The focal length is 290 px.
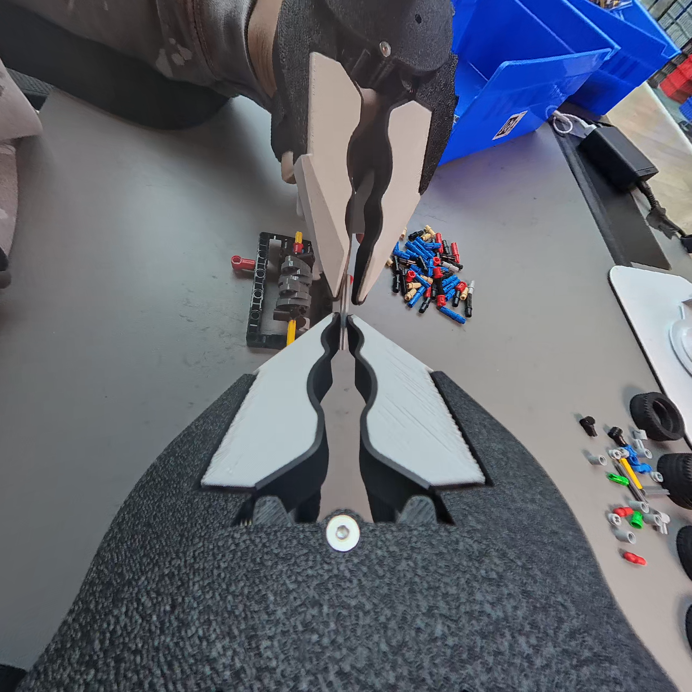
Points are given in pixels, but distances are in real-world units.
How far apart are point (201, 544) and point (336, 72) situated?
17.3 centimetres

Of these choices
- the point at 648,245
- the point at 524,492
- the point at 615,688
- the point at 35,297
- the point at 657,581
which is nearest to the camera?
the point at 615,688

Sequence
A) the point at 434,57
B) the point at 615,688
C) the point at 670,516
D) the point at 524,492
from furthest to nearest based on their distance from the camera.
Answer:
1. the point at 670,516
2. the point at 434,57
3. the point at 524,492
4. the point at 615,688

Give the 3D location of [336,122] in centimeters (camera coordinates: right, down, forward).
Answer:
(-0.4, -10.0, 13.0)

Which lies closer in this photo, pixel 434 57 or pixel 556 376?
pixel 434 57

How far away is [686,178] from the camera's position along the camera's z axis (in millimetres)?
2534

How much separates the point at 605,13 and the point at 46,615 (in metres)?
0.807

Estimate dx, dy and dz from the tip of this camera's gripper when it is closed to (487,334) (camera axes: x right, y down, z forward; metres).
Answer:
(0.124, 0.004, 0.102)

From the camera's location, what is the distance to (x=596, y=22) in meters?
0.415

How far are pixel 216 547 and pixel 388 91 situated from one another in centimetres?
19.7

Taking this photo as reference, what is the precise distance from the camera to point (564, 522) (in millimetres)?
57

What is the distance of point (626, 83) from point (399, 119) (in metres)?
0.655

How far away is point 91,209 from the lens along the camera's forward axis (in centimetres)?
19.5

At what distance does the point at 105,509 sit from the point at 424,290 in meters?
0.247

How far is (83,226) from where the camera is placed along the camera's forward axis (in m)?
0.190

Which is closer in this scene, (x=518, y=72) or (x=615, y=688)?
(x=615, y=688)

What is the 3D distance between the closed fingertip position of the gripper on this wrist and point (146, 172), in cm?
20.1

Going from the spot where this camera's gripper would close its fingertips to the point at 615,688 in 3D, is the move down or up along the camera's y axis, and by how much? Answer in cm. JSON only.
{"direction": "down", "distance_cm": 5.8}

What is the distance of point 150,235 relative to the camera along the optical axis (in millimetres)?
200

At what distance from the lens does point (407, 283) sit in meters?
0.248

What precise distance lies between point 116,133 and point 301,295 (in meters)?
0.203

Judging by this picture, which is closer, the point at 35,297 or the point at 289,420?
the point at 289,420

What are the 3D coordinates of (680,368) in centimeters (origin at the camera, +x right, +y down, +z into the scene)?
(35.3, 2.4, 30.7)

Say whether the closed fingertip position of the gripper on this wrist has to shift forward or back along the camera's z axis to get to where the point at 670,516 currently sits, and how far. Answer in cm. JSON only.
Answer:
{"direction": "forward", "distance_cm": 8.1}

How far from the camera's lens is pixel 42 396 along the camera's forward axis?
0.492ft

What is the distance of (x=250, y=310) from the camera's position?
0.627 feet

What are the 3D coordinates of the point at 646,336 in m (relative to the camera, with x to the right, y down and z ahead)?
(0.322, -0.010, 0.311)
